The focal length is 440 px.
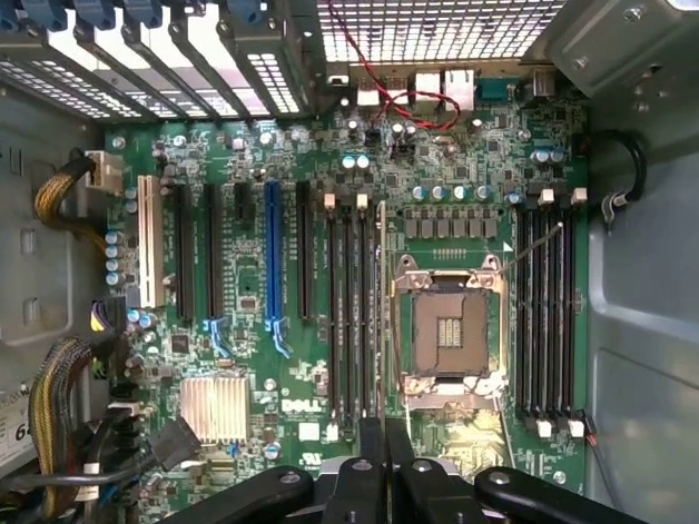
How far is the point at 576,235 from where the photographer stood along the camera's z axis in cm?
28.6

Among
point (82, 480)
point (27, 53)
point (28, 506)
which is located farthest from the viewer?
point (28, 506)

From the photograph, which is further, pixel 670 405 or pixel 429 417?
pixel 429 417

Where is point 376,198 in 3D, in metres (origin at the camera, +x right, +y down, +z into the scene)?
(0.018, -0.042, 0.289)

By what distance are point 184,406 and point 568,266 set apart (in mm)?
268

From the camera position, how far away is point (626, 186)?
0.250m

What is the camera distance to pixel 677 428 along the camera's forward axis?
0.208 meters

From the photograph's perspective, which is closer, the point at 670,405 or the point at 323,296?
the point at 670,405

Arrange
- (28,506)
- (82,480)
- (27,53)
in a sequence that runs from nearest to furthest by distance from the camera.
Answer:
(27,53)
(82,480)
(28,506)

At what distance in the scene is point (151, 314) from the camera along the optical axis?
0.967ft

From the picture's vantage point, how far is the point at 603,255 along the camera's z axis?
27.8cm

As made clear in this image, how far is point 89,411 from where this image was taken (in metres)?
0.290

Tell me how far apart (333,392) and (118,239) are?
0.579 feet

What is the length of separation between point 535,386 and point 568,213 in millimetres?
115

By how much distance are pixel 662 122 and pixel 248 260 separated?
0.246m

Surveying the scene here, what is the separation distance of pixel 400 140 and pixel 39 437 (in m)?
0.264

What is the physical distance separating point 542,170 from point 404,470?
0.244 metres

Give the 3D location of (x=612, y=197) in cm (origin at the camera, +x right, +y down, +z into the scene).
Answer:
(15.8, -3.9, 26.1)

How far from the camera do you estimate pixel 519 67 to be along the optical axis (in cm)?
26.0

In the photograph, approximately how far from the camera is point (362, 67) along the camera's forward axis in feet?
0.845

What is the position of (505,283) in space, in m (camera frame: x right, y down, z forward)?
(0.103, 0.014, 0.288)

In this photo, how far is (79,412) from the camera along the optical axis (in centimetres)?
28.4

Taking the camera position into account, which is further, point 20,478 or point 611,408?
point 611,408
